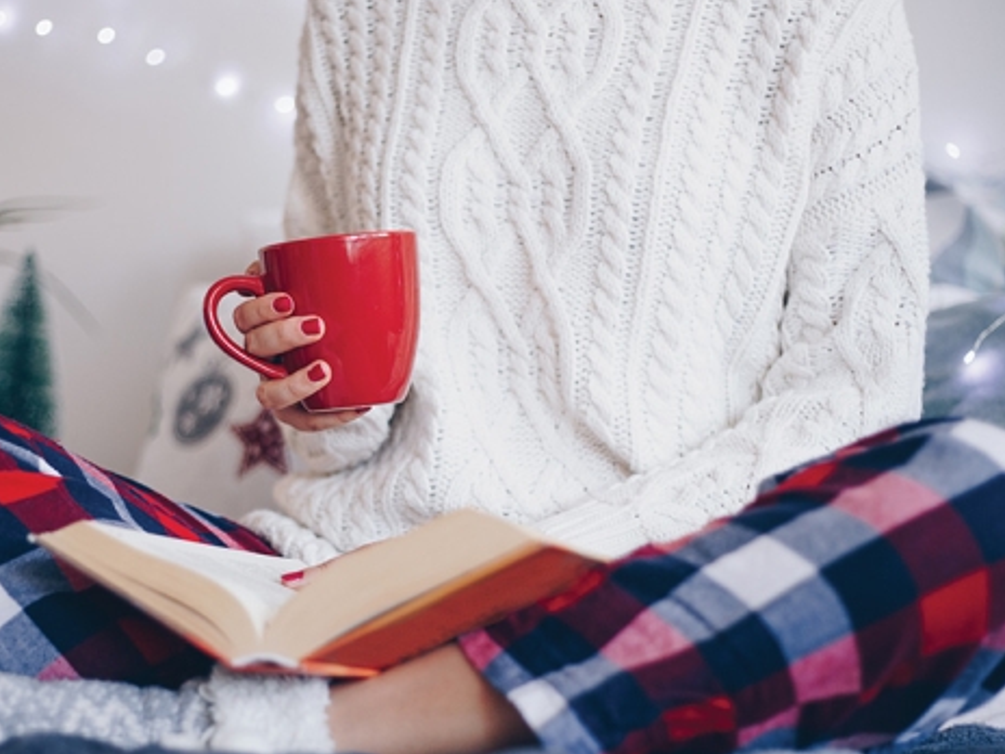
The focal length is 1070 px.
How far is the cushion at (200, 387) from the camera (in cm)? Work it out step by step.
Edge pixels: (206, 285), (155, 490)
True size: about 29.1 cm
Size in the image = sqrt((206 - 155)^2 + (490 - 285)^2) = 211 px
Depth = focal length * true size / size in the image = 1070 * 29.1 / 211 = 147.6 cm
